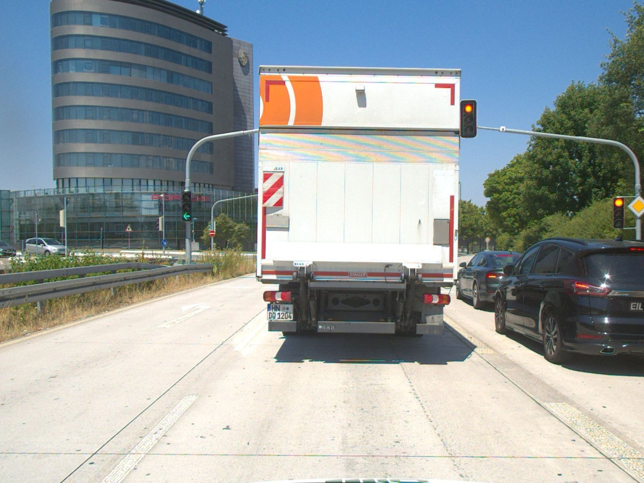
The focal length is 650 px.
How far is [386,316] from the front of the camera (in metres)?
8.32

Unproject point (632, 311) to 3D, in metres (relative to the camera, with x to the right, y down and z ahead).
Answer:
(3.73, 0.80, 7.70)

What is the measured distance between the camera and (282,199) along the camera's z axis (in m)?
7.91

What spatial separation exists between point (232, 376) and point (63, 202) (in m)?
44.1

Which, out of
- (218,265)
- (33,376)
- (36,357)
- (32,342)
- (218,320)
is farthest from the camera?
(218,265)

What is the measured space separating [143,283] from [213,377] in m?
12.7

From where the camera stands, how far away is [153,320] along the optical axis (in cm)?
1272

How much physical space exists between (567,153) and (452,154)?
43159 mm

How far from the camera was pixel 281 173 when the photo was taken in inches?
314

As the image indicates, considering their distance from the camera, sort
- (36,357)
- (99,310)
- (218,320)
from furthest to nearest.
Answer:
(99,310) > (218,320) > (36,357)

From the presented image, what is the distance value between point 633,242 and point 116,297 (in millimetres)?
12673

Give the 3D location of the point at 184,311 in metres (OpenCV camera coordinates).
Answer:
(-3.04, 1.47, 14.48)

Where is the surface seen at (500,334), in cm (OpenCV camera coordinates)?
(310, 153, 1117)

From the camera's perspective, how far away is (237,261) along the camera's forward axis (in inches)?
1152

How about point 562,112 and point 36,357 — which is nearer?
point 36,357

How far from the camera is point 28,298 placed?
455 inches

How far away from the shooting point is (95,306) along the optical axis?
1459 cm

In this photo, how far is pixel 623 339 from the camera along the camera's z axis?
769 centimetres

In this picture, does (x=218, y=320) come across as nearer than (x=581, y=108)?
Yes

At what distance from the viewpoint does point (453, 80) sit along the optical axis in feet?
27.2

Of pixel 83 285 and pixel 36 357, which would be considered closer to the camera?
pixel 36 357

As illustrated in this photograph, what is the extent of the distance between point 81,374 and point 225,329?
4114 mm

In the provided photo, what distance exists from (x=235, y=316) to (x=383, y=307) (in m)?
5.72
